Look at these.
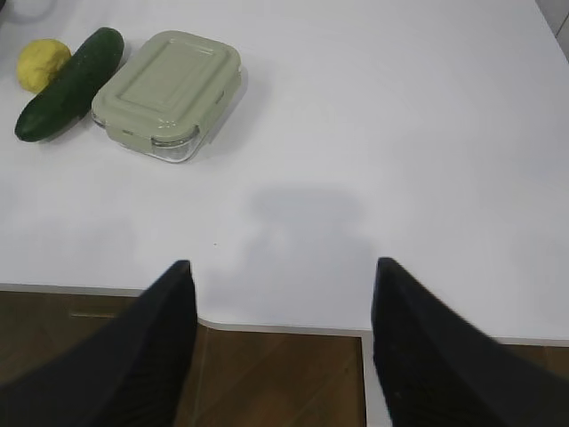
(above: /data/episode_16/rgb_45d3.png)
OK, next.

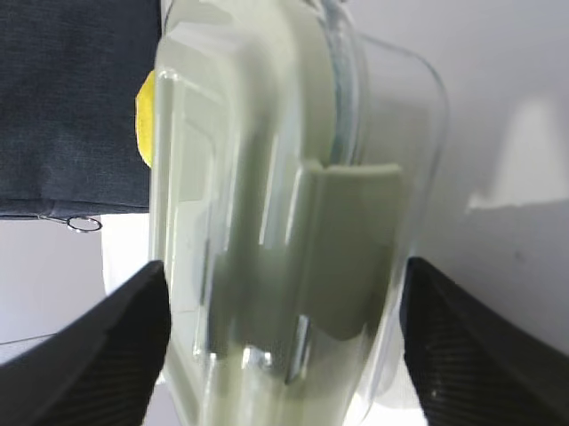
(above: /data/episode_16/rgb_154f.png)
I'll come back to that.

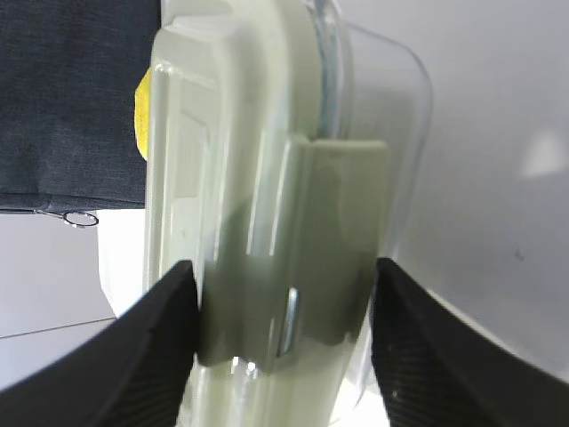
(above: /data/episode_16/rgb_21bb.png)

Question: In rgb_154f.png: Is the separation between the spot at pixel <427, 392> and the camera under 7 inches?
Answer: Yes.

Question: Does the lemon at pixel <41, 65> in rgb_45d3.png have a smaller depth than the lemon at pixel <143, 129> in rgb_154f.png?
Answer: No.

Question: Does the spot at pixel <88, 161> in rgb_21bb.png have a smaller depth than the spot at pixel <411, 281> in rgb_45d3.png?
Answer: No.

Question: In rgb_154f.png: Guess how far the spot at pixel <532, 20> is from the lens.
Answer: 3.7 inches.

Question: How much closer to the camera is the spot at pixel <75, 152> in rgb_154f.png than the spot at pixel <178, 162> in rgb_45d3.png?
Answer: 3.9 inches.

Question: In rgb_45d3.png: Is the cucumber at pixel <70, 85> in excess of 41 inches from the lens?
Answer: No.

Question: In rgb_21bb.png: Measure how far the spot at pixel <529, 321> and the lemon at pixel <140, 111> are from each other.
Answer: 8.9 inches.

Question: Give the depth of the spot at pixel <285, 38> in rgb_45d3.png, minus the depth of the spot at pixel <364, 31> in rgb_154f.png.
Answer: 16.1 inches.

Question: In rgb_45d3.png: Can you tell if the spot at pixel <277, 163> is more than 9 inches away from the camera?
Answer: Yes.

